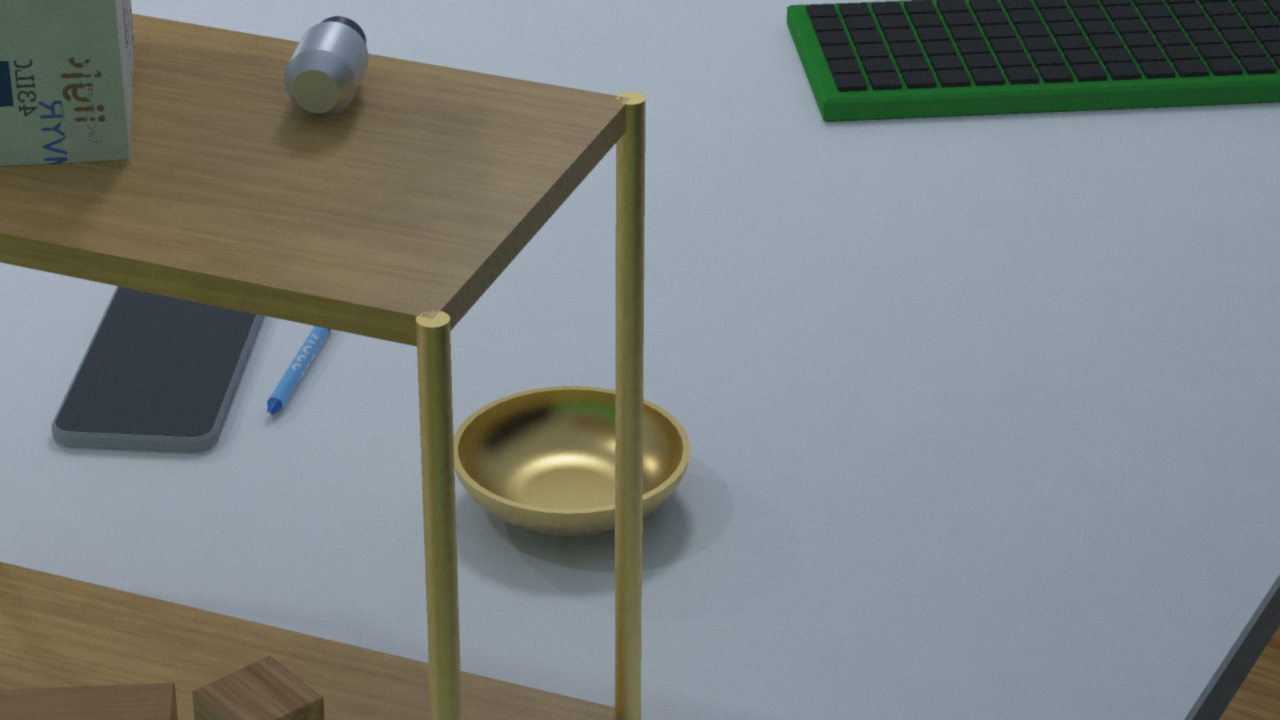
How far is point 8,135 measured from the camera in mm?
947

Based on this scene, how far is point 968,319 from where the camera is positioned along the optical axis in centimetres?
141.6

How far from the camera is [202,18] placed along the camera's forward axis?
171.6 cm

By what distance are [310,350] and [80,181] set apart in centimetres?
43.3

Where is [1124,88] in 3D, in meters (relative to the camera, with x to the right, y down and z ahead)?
(0.264, -0.148, 1.611)

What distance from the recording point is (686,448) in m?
1.263

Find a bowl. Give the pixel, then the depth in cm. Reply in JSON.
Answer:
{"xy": [562, 459], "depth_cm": 129.8}

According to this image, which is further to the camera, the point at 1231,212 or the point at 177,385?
the point at 1231,212

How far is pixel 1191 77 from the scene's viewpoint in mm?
1621

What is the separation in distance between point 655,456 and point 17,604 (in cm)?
28.1

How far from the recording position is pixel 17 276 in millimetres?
1447

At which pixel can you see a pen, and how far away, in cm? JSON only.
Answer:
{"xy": [296, 370], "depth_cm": 135.7}

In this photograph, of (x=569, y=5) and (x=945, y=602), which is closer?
(x=945, y=602)

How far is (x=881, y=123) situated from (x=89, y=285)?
1.443ft

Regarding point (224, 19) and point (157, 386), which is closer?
point (157, 386)

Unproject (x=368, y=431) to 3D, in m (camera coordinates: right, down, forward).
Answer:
(-0.122, 0.032, 1.325)

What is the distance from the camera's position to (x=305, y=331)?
1.402 metres

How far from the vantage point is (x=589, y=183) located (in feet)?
5.044

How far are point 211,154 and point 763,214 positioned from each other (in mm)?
583
